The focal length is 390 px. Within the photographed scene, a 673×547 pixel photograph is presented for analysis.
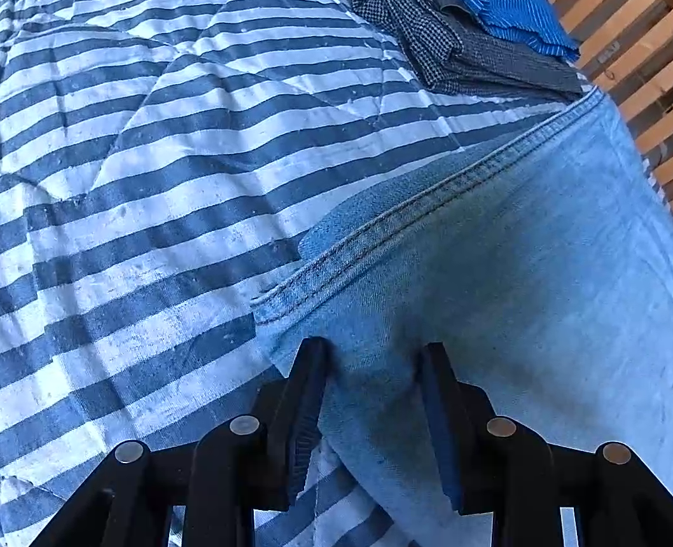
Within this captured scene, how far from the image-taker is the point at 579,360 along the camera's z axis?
14.7cm

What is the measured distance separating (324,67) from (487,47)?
12.7cm

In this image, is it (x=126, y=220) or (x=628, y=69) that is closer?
(x=126, y=220)

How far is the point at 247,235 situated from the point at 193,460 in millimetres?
94

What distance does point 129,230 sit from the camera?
0.13 metres

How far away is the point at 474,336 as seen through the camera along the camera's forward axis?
5.28 inches

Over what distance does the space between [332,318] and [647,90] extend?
21.55 inches

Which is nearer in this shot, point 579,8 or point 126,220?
point 126,220

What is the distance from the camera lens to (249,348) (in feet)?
0.43

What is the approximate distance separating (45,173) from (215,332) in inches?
3.73

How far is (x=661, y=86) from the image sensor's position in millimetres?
343

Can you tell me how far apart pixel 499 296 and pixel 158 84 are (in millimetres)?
177

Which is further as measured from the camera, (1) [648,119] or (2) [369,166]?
(1) [648,119]

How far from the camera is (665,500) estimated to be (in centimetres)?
4.3

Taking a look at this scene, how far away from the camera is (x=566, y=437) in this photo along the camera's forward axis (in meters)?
0.13

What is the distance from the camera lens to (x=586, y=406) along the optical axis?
0.14 meters

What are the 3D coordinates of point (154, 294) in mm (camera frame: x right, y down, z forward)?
(-62, 8, 124)

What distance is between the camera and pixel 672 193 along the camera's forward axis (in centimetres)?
38.5

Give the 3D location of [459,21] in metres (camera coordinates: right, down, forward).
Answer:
(0.082, -0.173, 0.220)

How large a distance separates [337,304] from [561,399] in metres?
0.10

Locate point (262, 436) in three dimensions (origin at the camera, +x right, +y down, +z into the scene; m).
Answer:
(-0.016, 0.034, 0.076)

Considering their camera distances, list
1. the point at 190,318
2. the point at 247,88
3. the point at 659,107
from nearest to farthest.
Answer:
the point at 190,318
the point at 247,88
the point at 659,107

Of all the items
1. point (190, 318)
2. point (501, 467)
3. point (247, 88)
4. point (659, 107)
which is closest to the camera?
point (501, 467)
